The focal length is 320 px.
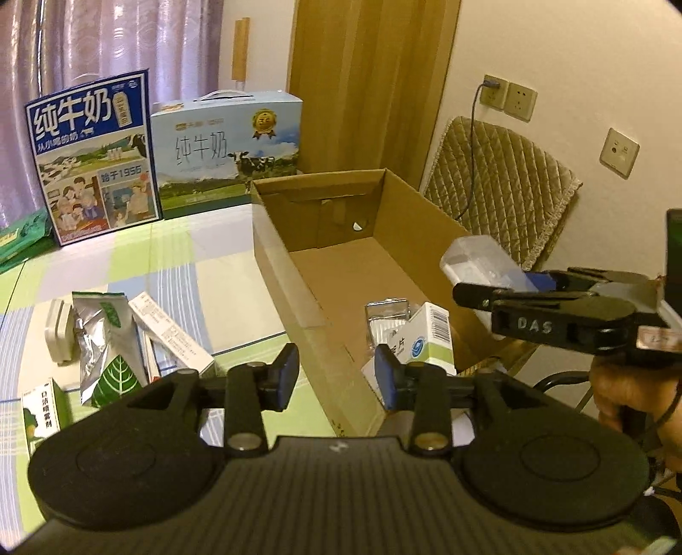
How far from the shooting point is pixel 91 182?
0.40 meters

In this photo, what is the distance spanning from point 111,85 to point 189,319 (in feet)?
1.24

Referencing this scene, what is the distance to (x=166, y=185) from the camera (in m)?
0.48

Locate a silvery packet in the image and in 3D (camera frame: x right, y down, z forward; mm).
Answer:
(106,333), at (-252, 64, 273)

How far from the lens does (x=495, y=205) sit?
2.395ft

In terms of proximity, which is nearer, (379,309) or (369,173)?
(379,309)

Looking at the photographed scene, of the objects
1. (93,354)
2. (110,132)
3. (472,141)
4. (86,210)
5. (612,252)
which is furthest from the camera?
(472,141)

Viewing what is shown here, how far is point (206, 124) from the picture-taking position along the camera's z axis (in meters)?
0.45

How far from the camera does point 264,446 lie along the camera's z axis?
0.197ft

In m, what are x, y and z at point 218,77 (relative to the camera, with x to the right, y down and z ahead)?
(-0.527, -0.856, 1.125)

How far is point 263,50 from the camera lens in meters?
0.68

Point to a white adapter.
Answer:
[60,337]

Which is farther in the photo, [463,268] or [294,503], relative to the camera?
[463,268]

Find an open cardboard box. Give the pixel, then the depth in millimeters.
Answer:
(277, 239), 303 millimeters

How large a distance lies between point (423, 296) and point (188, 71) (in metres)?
1.30

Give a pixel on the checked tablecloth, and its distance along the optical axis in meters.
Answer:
(192, 256), 0.457 meters

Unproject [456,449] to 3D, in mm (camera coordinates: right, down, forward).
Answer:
(25, 38, 57)

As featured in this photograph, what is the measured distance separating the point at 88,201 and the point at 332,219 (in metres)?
0.43

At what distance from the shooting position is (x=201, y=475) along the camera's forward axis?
0.154 feet

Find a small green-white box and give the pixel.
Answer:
(43, 410)

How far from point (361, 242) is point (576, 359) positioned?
2.263ft

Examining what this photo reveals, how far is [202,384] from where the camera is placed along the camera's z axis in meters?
0.09

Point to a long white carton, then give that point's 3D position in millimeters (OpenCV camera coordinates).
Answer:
[171, 331], at (-177, 61, 298)
